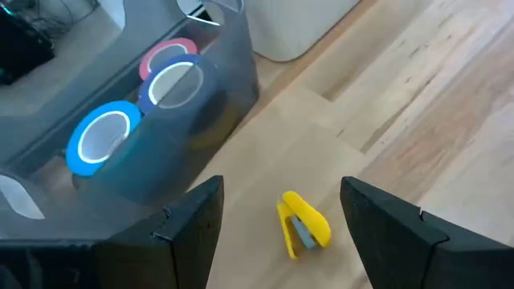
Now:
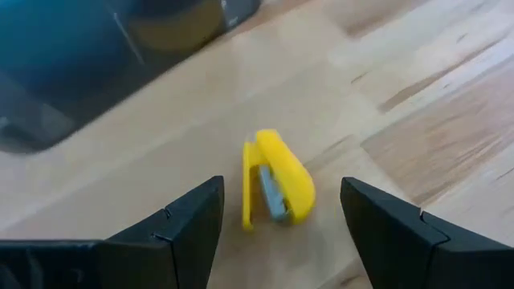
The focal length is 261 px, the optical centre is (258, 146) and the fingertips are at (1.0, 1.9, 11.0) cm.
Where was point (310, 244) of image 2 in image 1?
[336, 261]
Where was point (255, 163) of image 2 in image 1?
[287, 215]
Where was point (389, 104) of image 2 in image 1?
[367, 146]
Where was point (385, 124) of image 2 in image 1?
[367, 162]
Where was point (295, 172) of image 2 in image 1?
[312, 214]
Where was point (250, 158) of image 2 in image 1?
[283, 213]
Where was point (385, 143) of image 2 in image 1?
[370, 176]
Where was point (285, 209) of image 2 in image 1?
[313, 241]
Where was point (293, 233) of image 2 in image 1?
[323, 256]
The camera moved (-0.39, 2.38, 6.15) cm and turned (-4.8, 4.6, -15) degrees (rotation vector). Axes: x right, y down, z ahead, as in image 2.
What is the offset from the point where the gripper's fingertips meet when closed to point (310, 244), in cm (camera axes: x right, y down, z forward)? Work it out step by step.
Match in image 1: (336, 261)
Lens distortion: small
Without the rotation = (336, 261) rotated by (4.8, -4.6, 15) degrees = (284, 247)
Parallax in x = 284 - 310 = -26 px
Pixels from centre = 284 - 258 = 26 px
Depth = (focal length · move right - pixels from centre · move ahead) / parallax = (261 · (-0.39) - 26 · 6.15) / (-26) = (-101.79 - 159.9) / (-26) = -261.69 / (-26) = 10.1 cm
Right of the camera = (x - centre x) · depth / focal length = (310 - 258) · 10.1 / 261 = 2.0 cm
Down from the camera = (y - centre y) · depth / focal length = (244 - 146) · 10.1 / 261 = 3.8 cm
Offset = (right, down, depth) - fingertips = (2.0, 3.8, 10.1) - (1.0, 1.9, 11.0) = (1.0, 1.9, -0.9) cm
Between the fingers? maybe
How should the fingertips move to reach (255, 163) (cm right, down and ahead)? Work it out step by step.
Match in image 1: (287, 215)
Lens distortion: small
Without the rotation = (287, 215) rotated by (4.8, -4.6, 15) degrees = (250, 194)
Parallax in y = 194 - 163 = 31 px
Pixels from centre = 194 - 146 = 48 px
Depth = (focal length · move down - pixels from centre · move ahead) / parallax = (261 · 2.38 - 48 · 6.15) / 31 = (621.18 - 295.2) / 31 = 325.98 / 31 = 10.5 cm
Right of the camera = (x - centre x) · depth / focal length = (255 - 258) · 10.5 / 261 = -0.1 cm
Down from the camera = (y - centre y) · depth / focal length = (163 - 146) · 10.5 / 261 = 0.7 cm
Offset = (right, down, depth) - fingertips = (-0.1, 0.7, 10.5) - (1.0, 1.9, 11.0) = (-1.1, -1.2, -0.5) cm
Between the fingers? maybe
